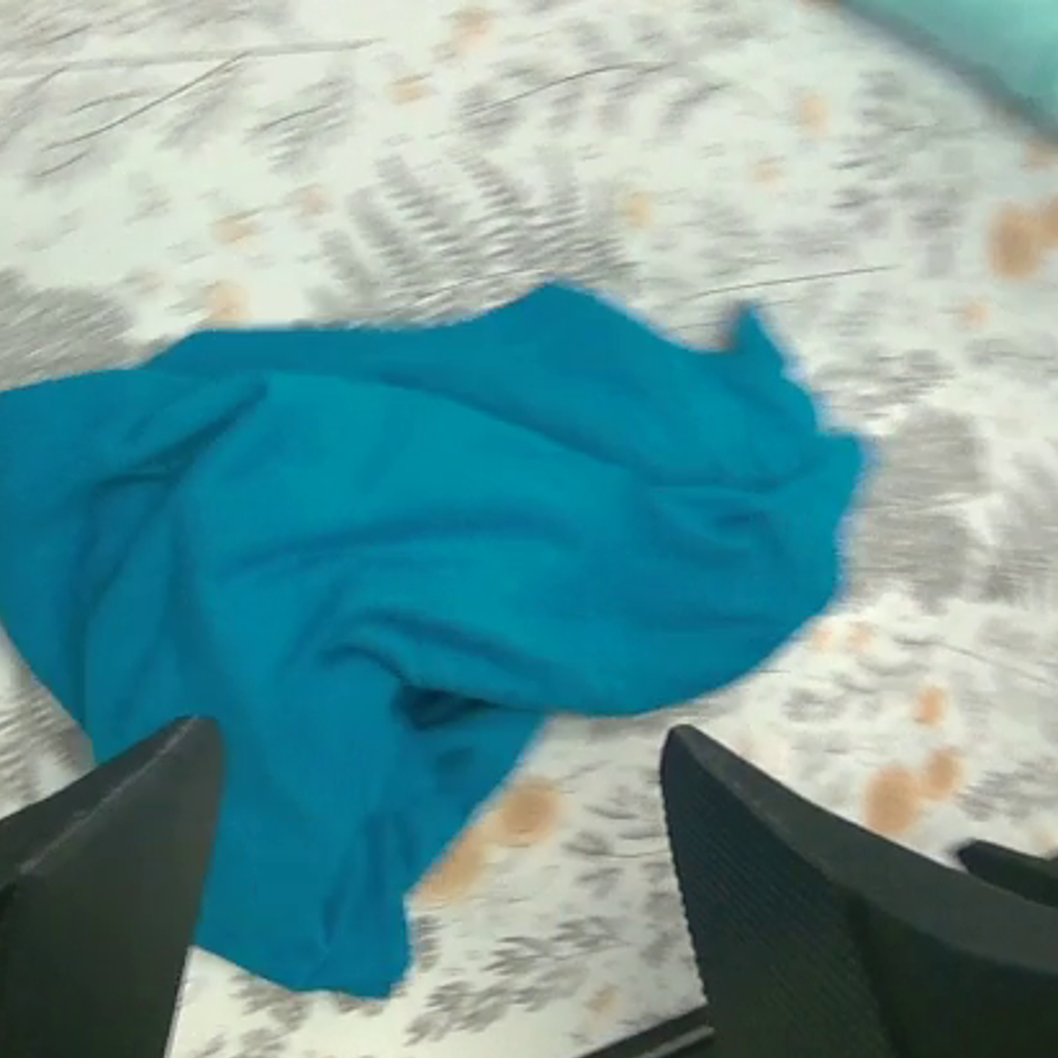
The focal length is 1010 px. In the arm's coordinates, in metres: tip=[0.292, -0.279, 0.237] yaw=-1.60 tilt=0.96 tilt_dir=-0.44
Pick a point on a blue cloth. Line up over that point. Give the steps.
Blue cloth: pixel (373, 550)
Spot straight below the gripper: (137, 666)
Gap right in the picture ≈ 0.078 m
Gap up in the picture ≈ 0.038 m
Picture right, in the arm's axes = (cos(yaw), sin(yaw)) = (cos(-1.60), sin(-1.60)) = (-0.029, -1.000)
Picture up, in the arm's axes = (-sin(yaw), cos(yaw)) = (1.000, -0.029)
Move = gap right * picture right + gap up * picture up = 0.078 * (-0.029, -1.000) + 0.038 * (1.000, -0.029) = (0.036, -0.079) m
Goal = tip + move = (0.292, -0.279) + (0.036, -0.079) = (0.328, -0.358) m
Distance to move = sqrt(0.036^2 + (-0.079)^2) = 0.087 m
Lined up already (within 0.02 m)? 0.087 >= 0.02, so no
